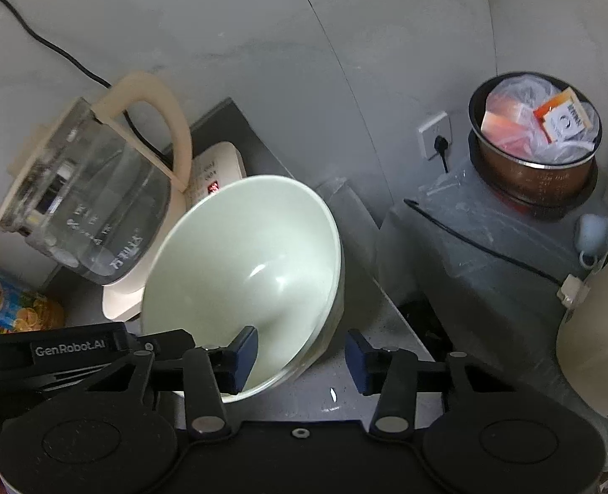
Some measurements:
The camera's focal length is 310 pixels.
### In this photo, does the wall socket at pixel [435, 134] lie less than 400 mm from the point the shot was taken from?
Nope.

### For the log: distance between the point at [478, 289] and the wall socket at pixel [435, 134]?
354 mm.

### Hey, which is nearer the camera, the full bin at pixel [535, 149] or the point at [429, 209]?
The full bin at pixel [535, 149].

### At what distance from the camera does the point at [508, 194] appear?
394 mm.

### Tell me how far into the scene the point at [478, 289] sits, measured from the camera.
401 mm.

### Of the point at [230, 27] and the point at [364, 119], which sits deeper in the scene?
The point at [364, 119].

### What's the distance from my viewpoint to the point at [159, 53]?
289 mm.

